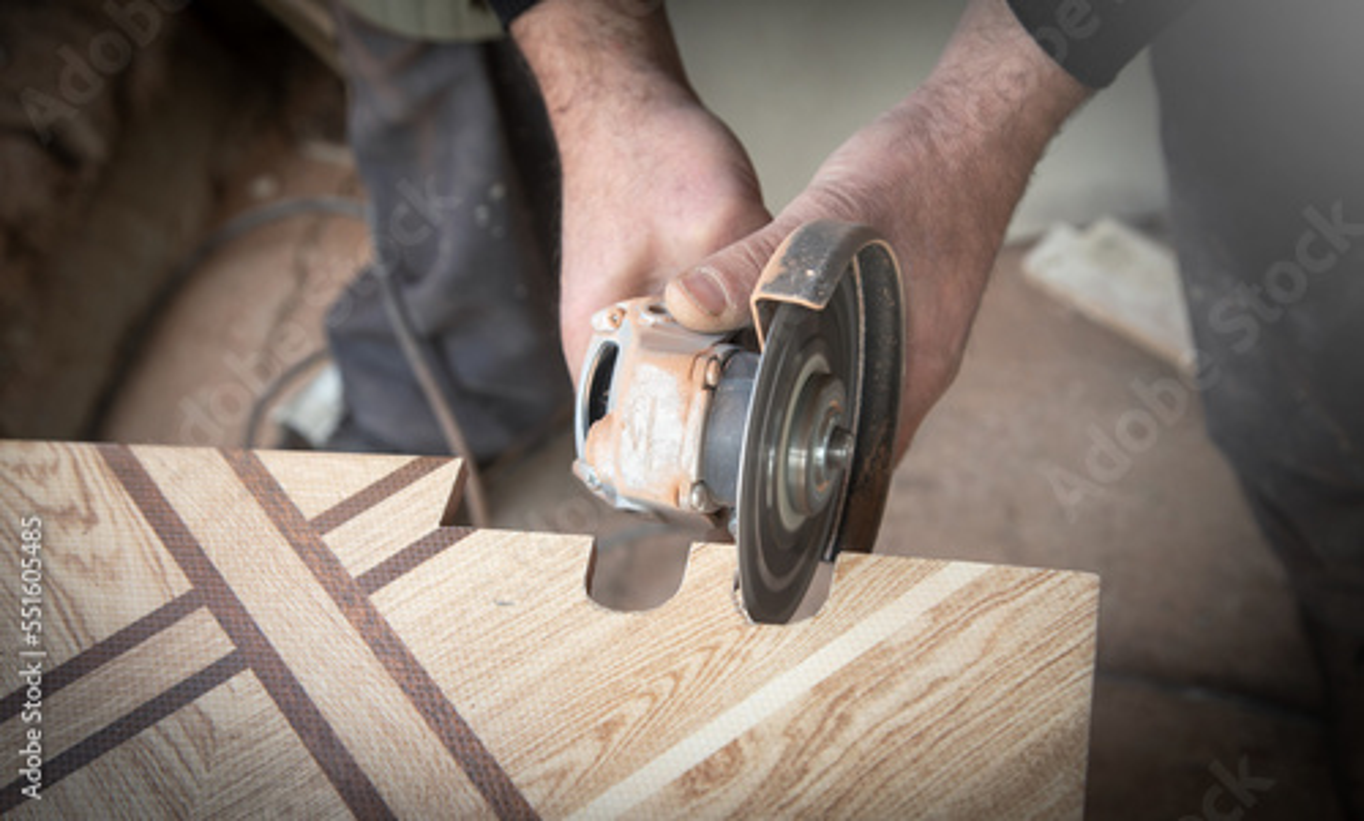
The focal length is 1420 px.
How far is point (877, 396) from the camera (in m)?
0.57
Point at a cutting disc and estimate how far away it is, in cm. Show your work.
Pixel: (797, 451)
Endpoints: (767, 620), (844, 276)
Apparent size = √((844 − 767)² + (620 − 276)²) = 353 px
Real size ≈ 12.3 cm
Depth = focal length × real size ÷ apparent size = 1420 × 12.3 ÷ 353 = 49.5 cm
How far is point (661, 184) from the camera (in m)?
0.65
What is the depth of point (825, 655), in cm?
50.0
